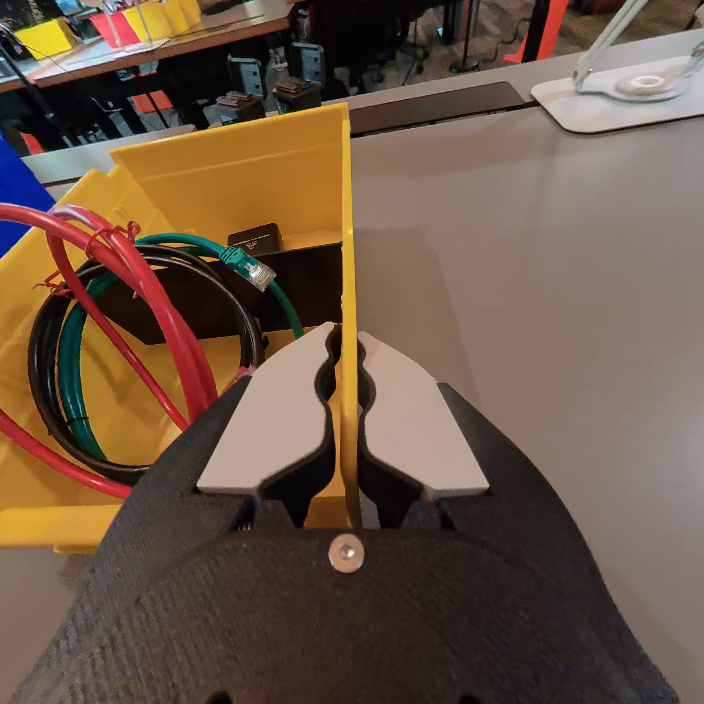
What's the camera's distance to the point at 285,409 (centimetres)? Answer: roughly 8.4 cm
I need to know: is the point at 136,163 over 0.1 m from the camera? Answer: yes
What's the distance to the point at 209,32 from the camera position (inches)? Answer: roughly 49.3 in
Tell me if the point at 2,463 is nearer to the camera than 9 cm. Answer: no
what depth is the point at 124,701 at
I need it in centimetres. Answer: roughly 3.6 cm
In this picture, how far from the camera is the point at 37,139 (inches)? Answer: roughly 66.1 in
